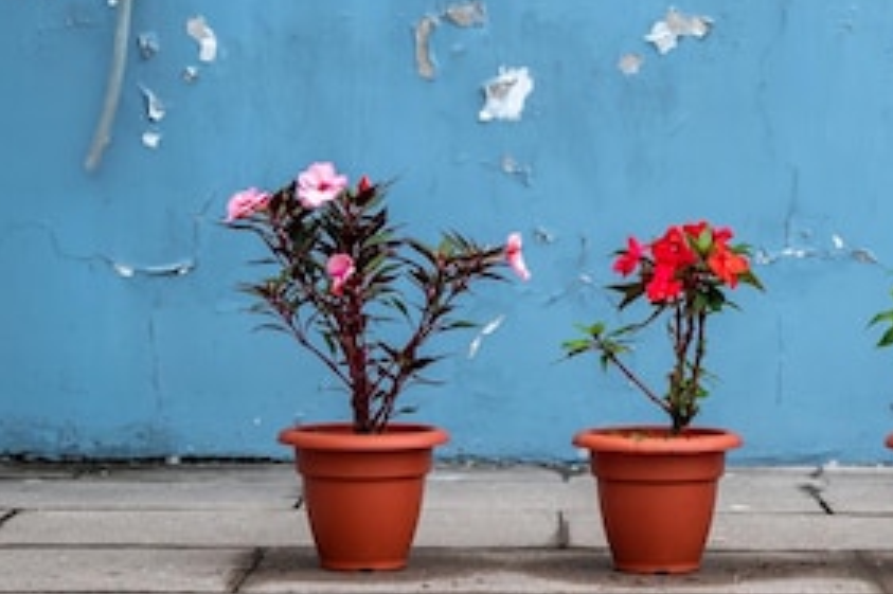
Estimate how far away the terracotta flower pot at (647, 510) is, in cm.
547.7
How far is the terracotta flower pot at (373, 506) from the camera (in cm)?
548.0
